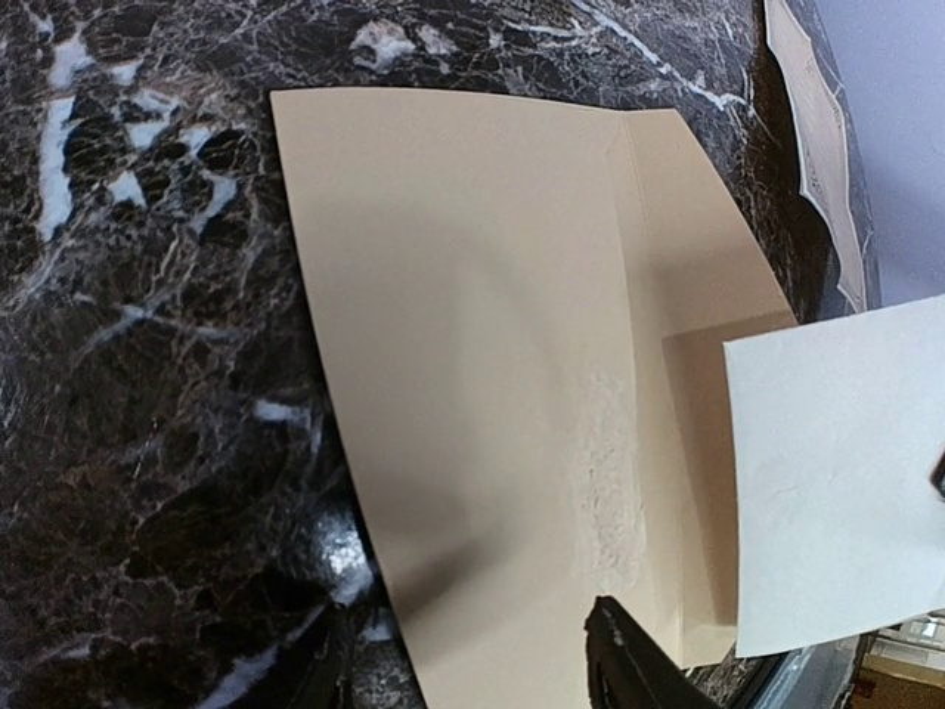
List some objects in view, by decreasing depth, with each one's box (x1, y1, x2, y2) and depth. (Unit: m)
beige paper folder: [272, 89, 793, 709]; 0.120 m
white paper sheet: [725, 297, 945, 656]; 0.112 m

